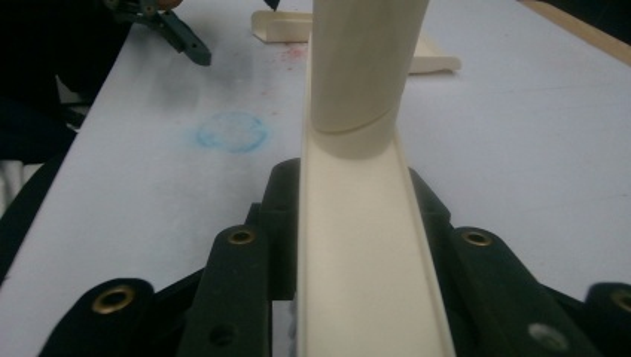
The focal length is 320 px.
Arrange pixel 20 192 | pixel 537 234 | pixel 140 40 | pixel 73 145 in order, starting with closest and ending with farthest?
pixel 537 234
pixel 73 145
pixel 20 192
pixel 140 40

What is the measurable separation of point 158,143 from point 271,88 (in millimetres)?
100

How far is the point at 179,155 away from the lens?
209mm

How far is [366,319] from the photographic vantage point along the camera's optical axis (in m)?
0.06

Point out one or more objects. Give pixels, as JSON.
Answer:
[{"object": "handle", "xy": [365, 61]}]

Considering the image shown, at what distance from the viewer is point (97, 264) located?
155mm

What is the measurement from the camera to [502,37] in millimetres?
359

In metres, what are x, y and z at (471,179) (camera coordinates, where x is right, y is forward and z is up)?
(0.099, 0.204, -0.001)

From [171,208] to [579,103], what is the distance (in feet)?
1.07

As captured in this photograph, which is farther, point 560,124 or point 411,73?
point 411,73

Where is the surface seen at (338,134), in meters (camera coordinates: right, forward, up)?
(0.007, 0.095, 0.013)

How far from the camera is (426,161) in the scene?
213 mm

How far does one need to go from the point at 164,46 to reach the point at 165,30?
0.10 meters

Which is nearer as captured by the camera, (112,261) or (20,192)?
(112,261)

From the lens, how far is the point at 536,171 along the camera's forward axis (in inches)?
8.30

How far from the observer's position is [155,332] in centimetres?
6.1

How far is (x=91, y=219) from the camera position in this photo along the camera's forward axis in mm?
173

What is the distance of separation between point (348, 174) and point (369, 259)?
0.03 metres
